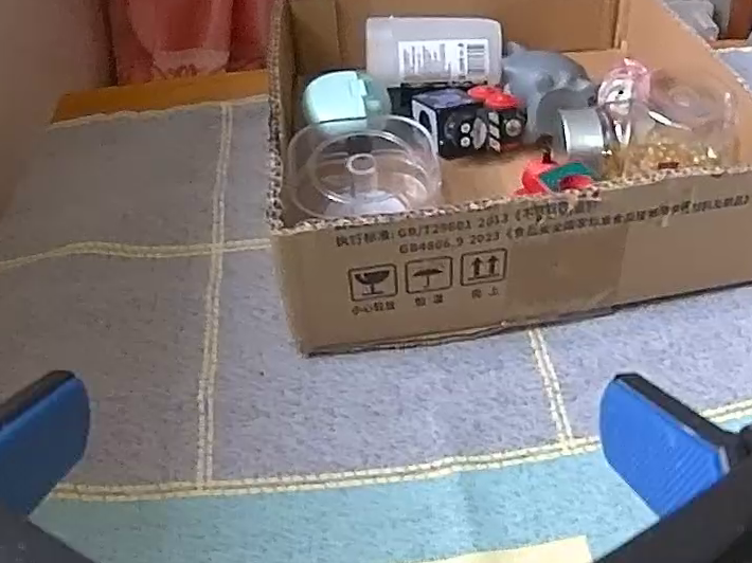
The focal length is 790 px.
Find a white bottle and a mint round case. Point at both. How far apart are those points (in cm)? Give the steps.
White bottle: pixel (432, 49), depth ≈ 47.0 cm
Mint round case: pixel (337, 102), depth ≈ 44.2 cm
Offset across the image ≈ 6.8 cm
Depth offset = 47.0 - 44.2 = 2.8 cm
Straight-line distance = sqrt(offset across the image^2 + depth offset^2) = sqrt(6.8^2 + 2.8^2) = 7.4 cm
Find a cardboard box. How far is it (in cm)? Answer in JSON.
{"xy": [567, 266], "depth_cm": 34.3}
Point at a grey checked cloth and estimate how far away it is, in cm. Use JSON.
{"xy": [143, 319], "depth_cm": 38.6}
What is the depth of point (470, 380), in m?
0.346
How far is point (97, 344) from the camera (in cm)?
37.4
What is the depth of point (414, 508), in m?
0.296
